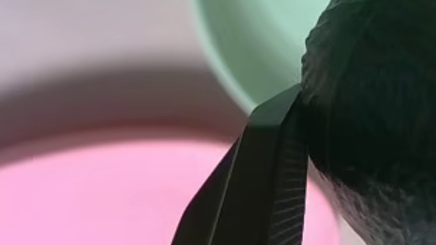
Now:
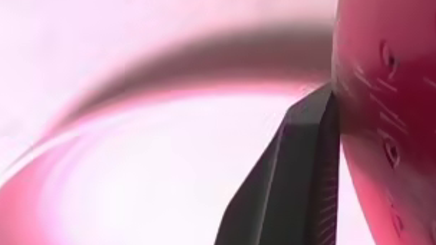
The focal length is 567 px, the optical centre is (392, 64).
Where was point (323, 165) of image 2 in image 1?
on the gripper
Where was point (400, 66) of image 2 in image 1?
moved
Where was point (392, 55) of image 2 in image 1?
moved
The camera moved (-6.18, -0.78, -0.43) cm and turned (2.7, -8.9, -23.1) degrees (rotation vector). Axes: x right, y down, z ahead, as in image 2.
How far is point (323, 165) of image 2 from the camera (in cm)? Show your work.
In image 1: it moves with the camera, so can't triangulate
Estimated depth: about 9.9 cm
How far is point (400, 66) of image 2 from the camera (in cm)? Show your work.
In image 1: it moved, so can't triangulate
Estimated depth: about 9.9 cm
